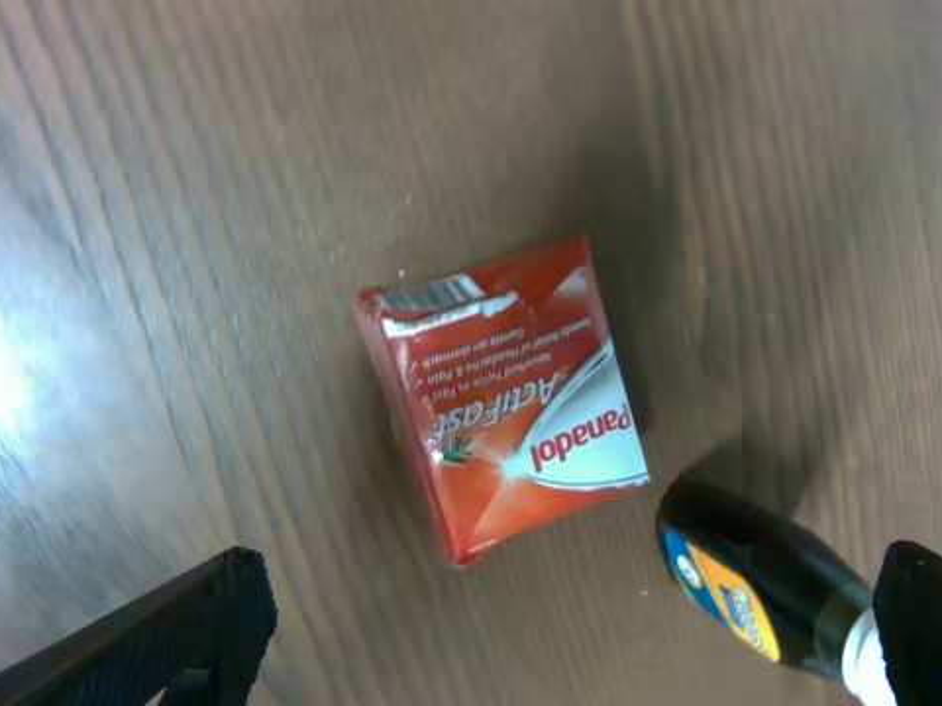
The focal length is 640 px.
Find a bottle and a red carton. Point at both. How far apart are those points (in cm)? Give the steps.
Bottle: pixel (764, 577), depth ~ 20.0 cm
Red carton: pixel (489, 350), depth ~ 18.3 cm
Gap across the image ~ 11.1 cm
Depth gap = 20.0 - 18.3 = 1.7 cm
Distance = sqrt(gap across the image**2 + depth gap**2) = sqrt(11.1**2 + 1.7**2) = 11.2 cm
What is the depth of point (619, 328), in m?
0.241
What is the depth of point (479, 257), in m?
0.216
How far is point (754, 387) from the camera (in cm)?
27.1
